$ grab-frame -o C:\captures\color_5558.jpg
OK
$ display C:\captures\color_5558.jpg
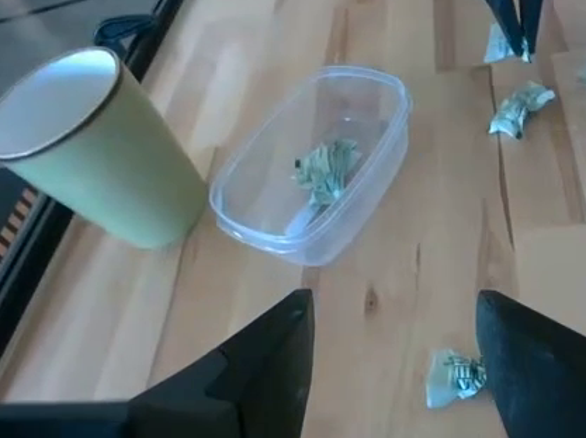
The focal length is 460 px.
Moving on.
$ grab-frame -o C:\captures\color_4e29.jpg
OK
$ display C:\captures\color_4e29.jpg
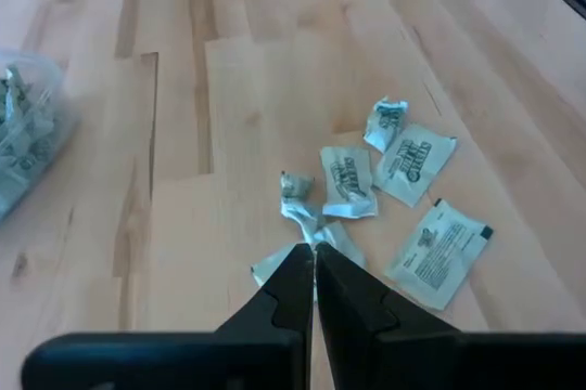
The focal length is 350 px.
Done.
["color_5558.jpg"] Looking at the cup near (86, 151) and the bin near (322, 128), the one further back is the bin.
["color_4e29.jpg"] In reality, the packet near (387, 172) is 35 millimeters wide.
